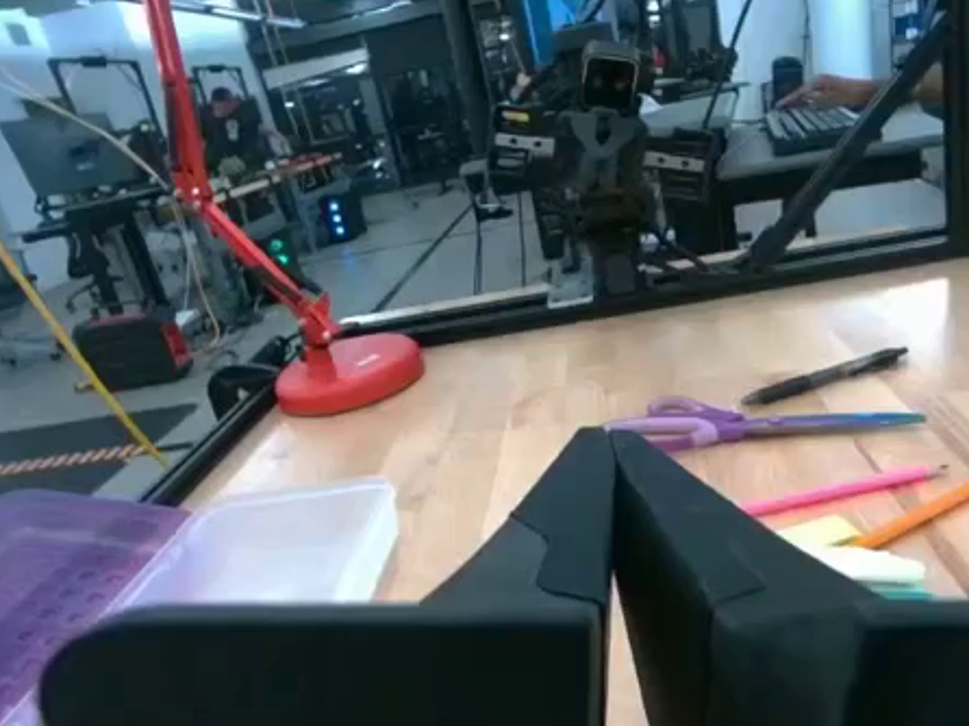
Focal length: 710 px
Prompt: Does dragging the scissors rightward take it away from the middle of the image?
A. no B. yes
Response: B

Prompt: If one sentence says the scissors is not left of centre and another says the scissors is not right of centre, which sentence is correct, the second or the first?
A. the second B. the first
Response: B

